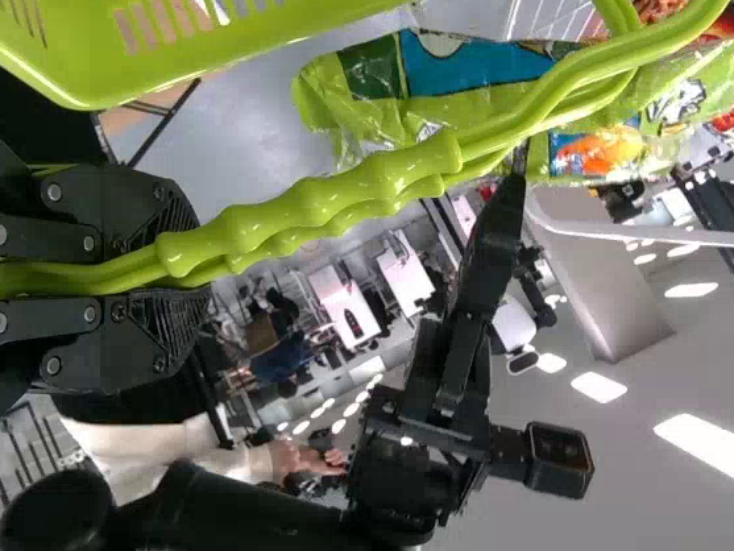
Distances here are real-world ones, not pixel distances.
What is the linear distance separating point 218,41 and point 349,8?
7.8cm

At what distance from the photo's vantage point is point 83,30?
0.281 metres

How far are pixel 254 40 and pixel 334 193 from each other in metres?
0.196

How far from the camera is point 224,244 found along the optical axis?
0.497ft

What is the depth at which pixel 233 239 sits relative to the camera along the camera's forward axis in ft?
0.494

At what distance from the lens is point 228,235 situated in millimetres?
151

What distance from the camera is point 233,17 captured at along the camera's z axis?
0.970 ft

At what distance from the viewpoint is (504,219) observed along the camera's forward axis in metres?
0.276

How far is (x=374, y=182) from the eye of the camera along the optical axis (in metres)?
0.148

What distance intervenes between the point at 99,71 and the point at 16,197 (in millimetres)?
184

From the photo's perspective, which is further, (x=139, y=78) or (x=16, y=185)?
(x=139, y=78)

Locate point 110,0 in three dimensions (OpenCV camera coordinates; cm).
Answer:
(-14.0, -15.1, 28.6)

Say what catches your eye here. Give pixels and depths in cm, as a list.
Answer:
- basket handles [359,197]: 14.8 cm

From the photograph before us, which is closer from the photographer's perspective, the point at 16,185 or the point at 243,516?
the point at 16,185

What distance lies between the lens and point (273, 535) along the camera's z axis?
353mm

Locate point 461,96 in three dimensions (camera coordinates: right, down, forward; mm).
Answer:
(45, -85, 246)
